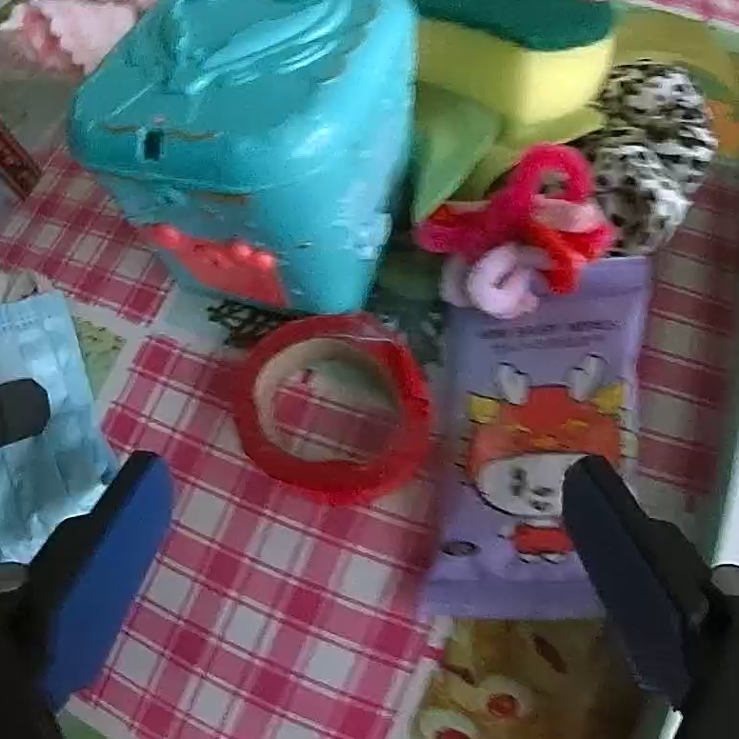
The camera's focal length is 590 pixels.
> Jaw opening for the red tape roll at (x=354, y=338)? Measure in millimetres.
54 mm.
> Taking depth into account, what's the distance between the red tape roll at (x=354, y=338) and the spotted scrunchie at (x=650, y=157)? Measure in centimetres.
10.6 cm.
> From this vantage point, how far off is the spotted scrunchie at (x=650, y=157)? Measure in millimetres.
161 mm.
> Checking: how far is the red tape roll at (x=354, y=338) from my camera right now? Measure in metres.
0.163 m.
